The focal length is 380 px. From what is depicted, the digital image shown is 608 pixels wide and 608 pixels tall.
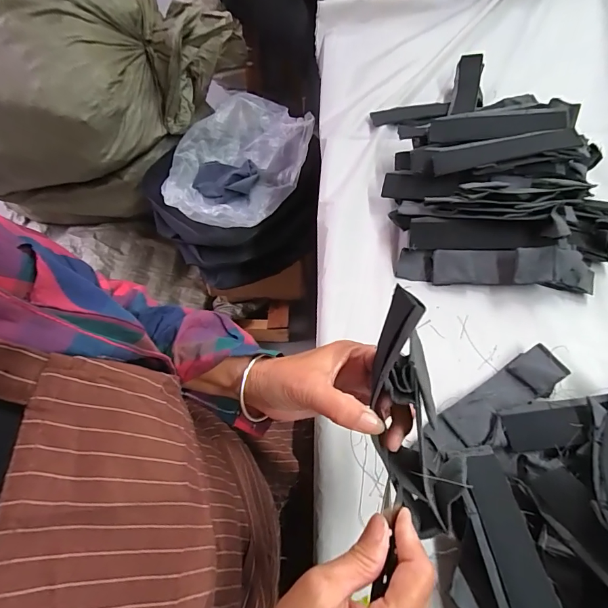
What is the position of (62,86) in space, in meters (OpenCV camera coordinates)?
(-0.541, -0.487, 0.847)

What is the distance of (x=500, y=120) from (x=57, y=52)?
3.009ft

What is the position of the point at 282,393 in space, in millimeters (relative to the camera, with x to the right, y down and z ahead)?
(-15, 64, 271)

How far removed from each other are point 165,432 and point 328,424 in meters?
0.236

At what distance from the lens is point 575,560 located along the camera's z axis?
304 millimetres

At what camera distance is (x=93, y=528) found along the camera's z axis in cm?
18.5

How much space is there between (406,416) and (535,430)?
0.216 metres

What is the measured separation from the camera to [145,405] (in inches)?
8.80

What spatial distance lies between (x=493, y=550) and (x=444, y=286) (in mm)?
307

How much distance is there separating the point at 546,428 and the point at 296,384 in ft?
0.970

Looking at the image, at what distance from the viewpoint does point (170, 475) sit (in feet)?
0.737

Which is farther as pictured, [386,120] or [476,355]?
[386,120]

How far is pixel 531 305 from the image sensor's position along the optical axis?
1.629 feet

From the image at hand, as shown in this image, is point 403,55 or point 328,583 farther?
point 403,55

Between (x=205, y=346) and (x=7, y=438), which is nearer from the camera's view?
(x=7, y=438)

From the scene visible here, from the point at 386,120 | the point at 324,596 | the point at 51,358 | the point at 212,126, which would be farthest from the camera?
the point at 212,126

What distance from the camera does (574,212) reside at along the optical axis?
0.512 meters

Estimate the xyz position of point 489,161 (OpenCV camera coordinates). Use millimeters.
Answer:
(248, -190, 504)

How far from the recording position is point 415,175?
0.554 m

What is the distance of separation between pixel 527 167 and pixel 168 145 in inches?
37.83

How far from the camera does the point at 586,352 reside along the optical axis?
0.457 metres

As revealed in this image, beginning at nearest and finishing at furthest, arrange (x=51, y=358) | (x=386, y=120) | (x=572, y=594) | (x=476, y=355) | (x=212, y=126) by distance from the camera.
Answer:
(x=51, y=358)
(x=572, y=594)
(x=476, y=355)
(x=386, y=120)
(x=212, y=126)

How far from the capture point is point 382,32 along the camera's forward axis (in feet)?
2.924
